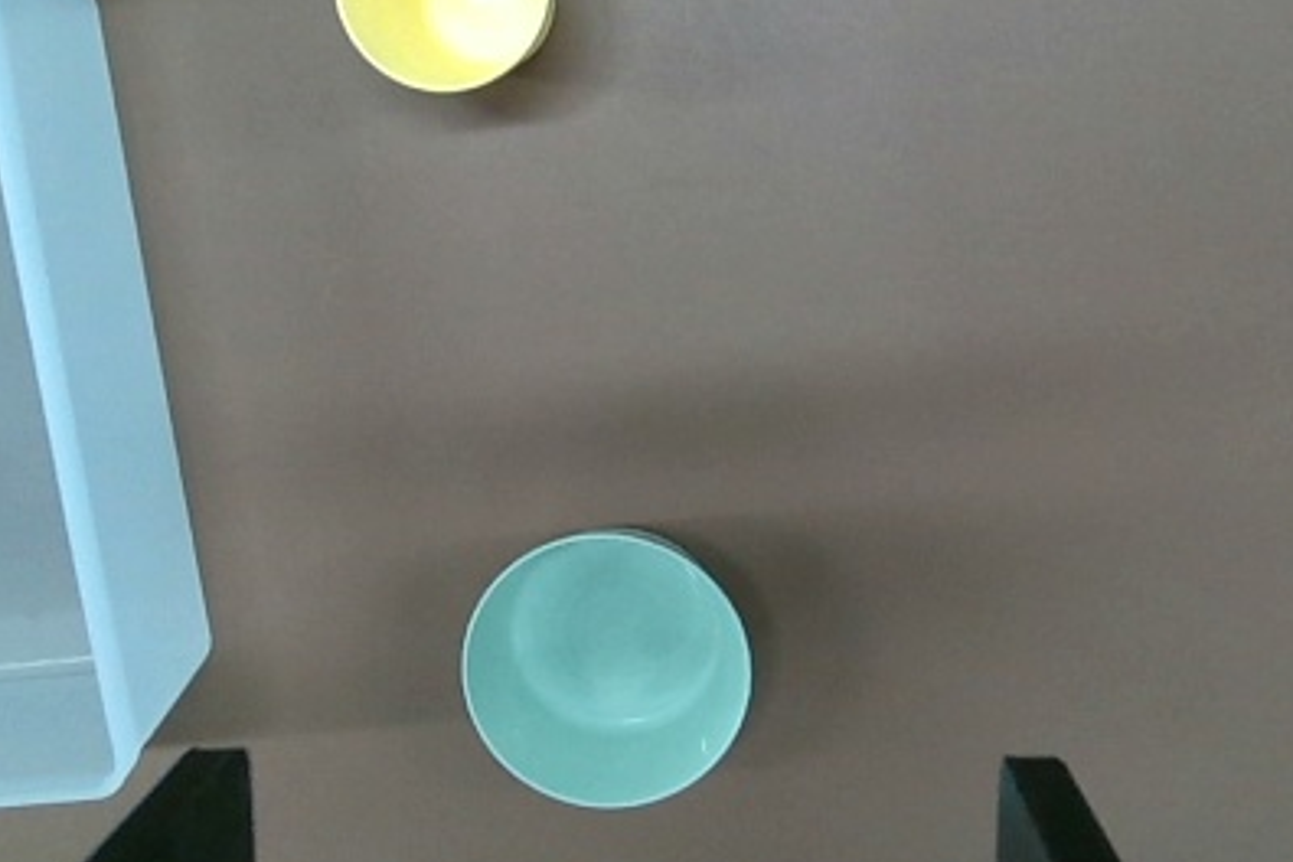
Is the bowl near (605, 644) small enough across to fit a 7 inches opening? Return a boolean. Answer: True
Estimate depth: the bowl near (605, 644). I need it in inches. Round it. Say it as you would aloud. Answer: Twenty-two inches
